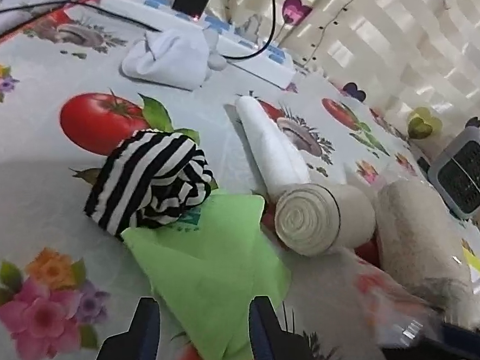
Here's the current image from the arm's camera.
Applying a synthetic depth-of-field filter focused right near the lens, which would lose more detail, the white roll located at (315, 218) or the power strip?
the power strip
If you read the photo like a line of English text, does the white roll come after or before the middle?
after
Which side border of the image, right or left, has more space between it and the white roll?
left
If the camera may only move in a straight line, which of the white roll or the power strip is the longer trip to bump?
the power strip
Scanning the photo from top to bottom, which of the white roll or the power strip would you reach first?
the power strip
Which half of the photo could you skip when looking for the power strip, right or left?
right
